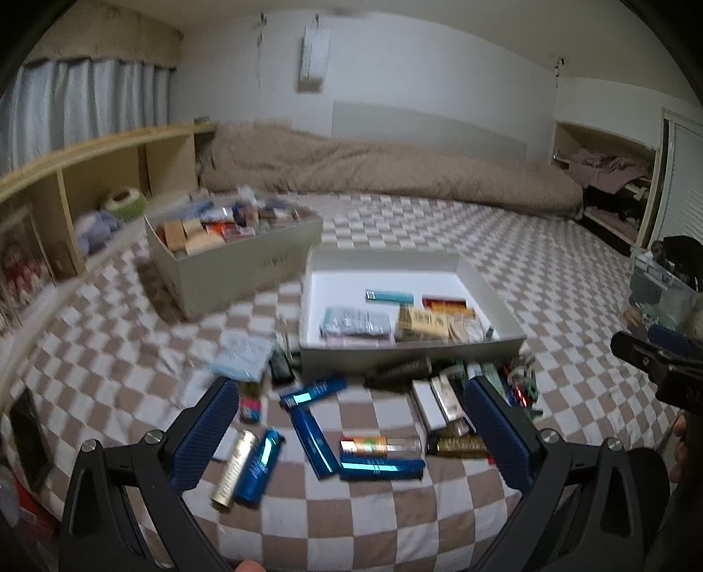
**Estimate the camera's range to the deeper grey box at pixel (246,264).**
0.42 m

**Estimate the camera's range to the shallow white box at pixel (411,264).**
0.54 m

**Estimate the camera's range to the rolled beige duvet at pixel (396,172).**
1.02 m

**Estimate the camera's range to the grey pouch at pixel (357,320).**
0.39 m

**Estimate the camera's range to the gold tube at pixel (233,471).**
0.19 m

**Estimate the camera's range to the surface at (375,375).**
0.31 m

